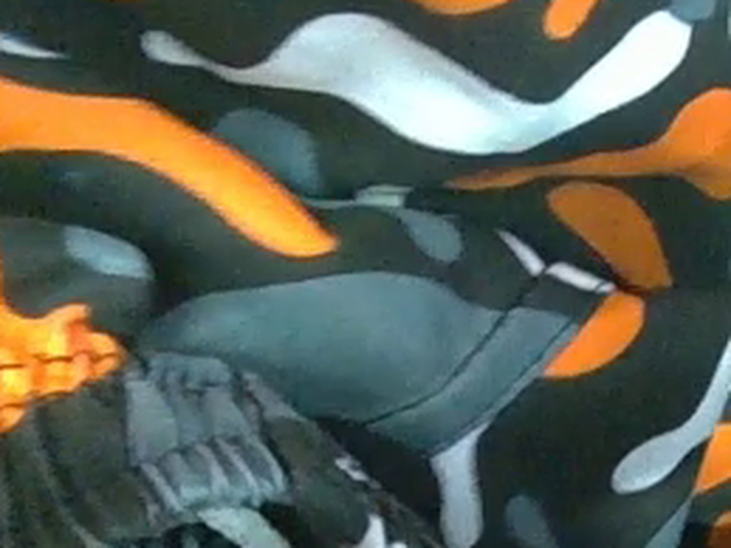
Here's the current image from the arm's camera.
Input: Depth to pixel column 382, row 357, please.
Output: 5.8 inches
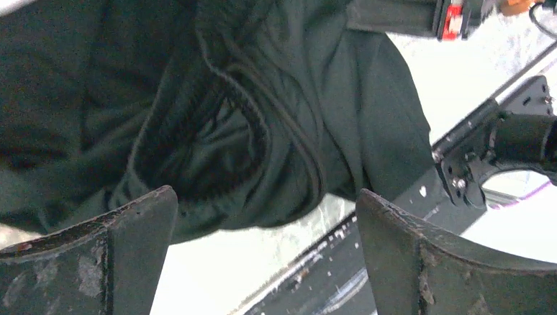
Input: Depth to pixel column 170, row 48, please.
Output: 8.1 inches
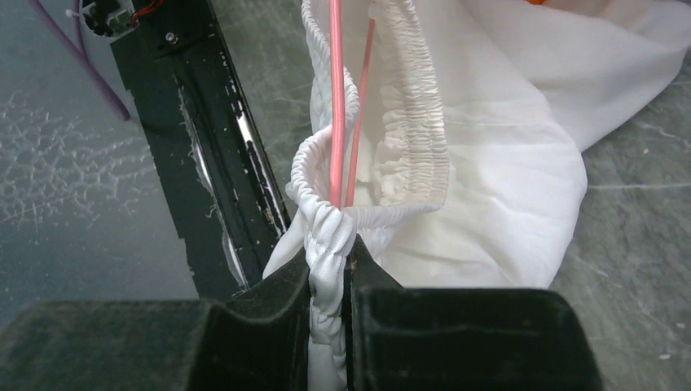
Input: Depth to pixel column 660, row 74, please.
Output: 11.5 inches
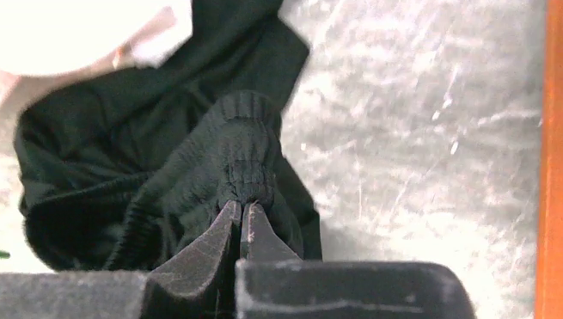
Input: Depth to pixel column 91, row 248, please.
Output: 12.0 inches
